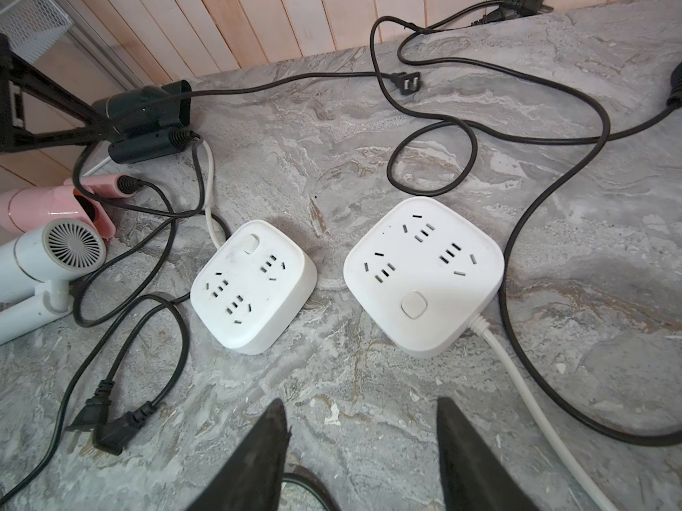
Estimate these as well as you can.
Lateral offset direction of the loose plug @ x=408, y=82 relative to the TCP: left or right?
Right
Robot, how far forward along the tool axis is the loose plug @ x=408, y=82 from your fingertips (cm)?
33.9cm
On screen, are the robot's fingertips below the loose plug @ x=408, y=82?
Yes
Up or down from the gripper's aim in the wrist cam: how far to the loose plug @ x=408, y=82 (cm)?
10.5cm up
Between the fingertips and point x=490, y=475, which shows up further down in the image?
Point x=490, y=475
